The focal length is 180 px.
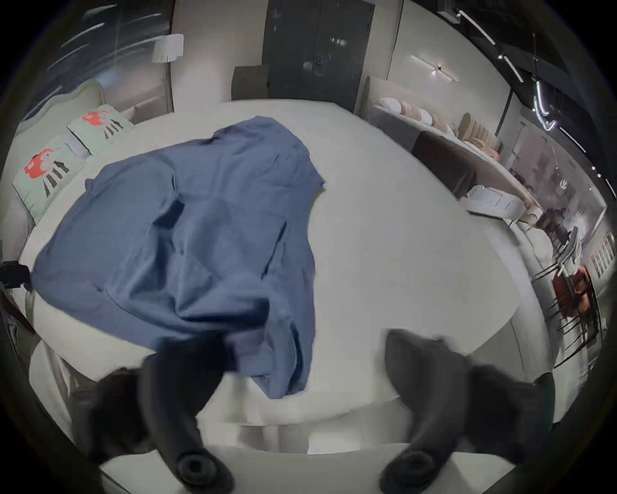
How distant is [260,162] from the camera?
0.899 ft

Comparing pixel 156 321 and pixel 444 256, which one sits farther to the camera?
pixel 444 256

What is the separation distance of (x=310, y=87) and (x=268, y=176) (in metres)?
2.858

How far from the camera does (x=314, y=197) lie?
247 mm

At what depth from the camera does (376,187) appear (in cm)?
29.5

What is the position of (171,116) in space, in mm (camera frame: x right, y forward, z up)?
(-872, 739, 834)

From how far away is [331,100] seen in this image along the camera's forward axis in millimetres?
2209

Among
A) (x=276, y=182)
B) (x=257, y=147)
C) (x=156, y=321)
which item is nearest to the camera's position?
(x=156, y=321)

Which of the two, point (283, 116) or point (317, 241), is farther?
point (283, 116)

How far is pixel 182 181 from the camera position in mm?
231

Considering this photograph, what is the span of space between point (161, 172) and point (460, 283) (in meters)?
0.518

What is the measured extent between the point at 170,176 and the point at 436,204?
0.497 meters

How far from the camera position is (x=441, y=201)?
313 millimetres

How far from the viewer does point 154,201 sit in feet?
0.650

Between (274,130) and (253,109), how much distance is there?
516mm

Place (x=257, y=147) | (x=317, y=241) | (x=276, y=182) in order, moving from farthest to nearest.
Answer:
(x=257, y=147) > (x=276, y=182) > (x=317, y=241)

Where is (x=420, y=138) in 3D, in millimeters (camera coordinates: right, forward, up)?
(1052, 1298, 1029)

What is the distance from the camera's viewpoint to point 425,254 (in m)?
0.208

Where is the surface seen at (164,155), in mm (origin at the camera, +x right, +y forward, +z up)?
(-332, 299, 215)

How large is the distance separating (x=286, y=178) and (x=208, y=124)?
21.07 inches

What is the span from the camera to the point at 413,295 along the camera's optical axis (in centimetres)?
16.7

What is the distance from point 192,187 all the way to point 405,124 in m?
2.122
